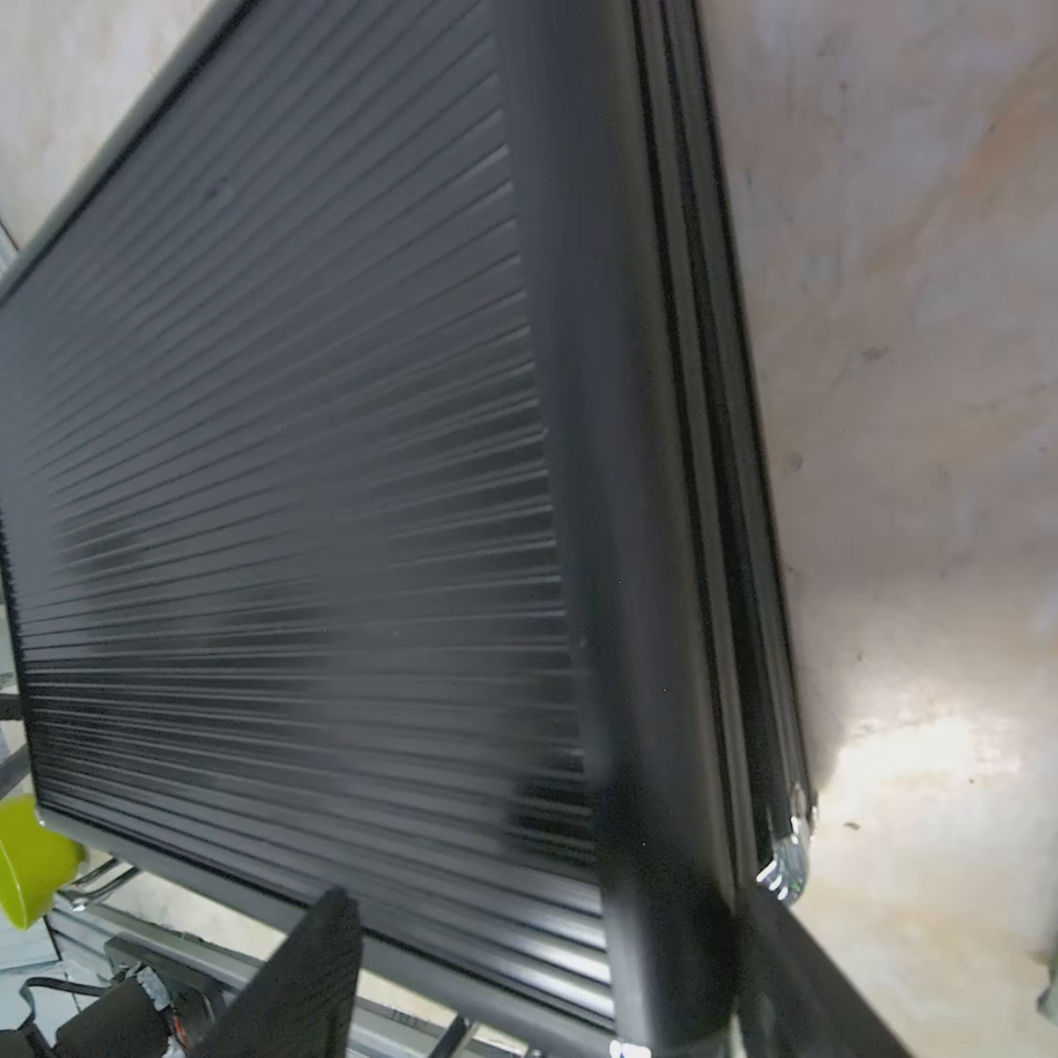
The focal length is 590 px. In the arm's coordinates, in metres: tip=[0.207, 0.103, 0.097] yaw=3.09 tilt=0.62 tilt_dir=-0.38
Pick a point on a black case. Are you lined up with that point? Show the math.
Black case: pixel (305, 457)
Where the gripper would land if lowered straight down: (551, 900)
Offset right in the picture ≈ -0.071 m
Offset up in the picture ≈ 0.060 m
Picture right, in the arm's axes = (cos(yaw), sin(yaw)) = (cos(3.09), sin(3.09)) = (-0.999, 0.052)
Picture up, in the arm's axes = (-sin(yaw), cos(yaw)) = (-0.052, -0.999)
Move = offset right * picture right + offset up * picture up = -0.071 * (-0.999, 0.052) + 0.060 * (-0.052, -0.999) = (0.068, -0.064) m
Target = tip + move = (0.207, 0.103) + (0.068, -0.064) = (0.275, 0.039) m
Distance to move = sqrt(0.068^2 + (-0.064)^2) = 0.093 m
Lined up (within 0.02 m)? 0.093 >= 0.02, so no
